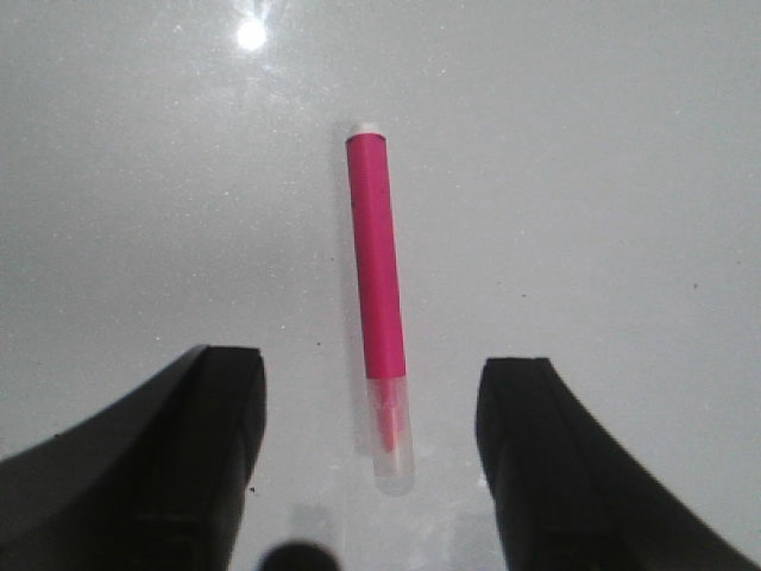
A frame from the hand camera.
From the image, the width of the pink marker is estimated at 1.4 centimeters.
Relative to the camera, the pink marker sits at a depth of 21.5 centimeters.
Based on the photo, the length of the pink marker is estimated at 14.2 centimeters.
